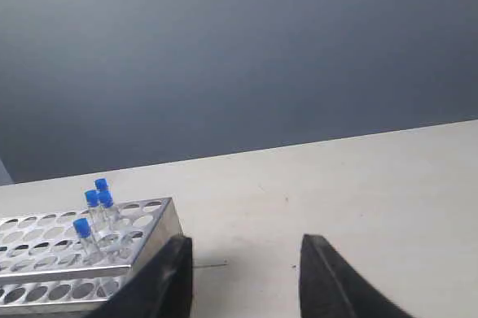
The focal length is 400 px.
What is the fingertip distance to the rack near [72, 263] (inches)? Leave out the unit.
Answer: 12.0
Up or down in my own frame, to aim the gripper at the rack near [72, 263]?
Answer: down
